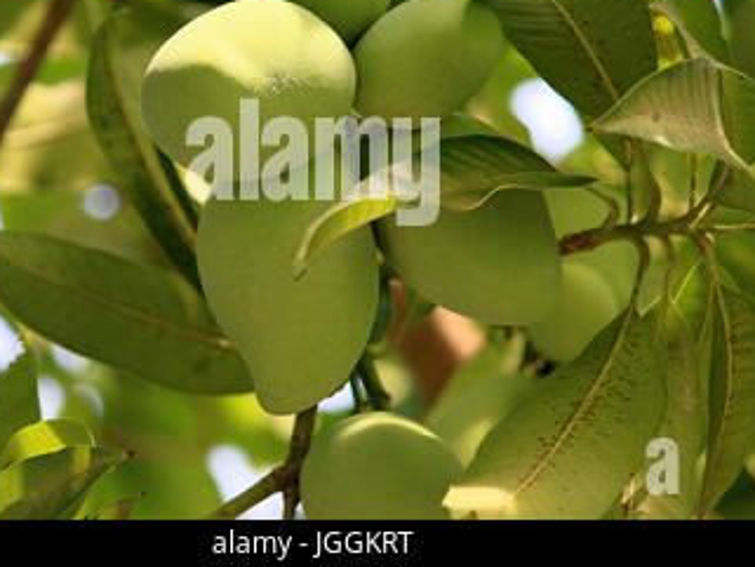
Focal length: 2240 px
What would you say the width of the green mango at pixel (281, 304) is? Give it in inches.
2.7 inches or so.
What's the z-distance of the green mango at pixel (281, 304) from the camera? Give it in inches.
Depth: 35.0 inches.
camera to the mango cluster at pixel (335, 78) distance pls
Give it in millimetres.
Maybe 890 millimetres.
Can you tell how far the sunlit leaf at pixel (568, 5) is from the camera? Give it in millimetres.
945 millimetres from the camera.
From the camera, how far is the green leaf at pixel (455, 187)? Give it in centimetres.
It's about 88.6 centimetres away.
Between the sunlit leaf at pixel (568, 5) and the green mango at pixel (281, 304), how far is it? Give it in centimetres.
I'd say 18.1 centimetres.
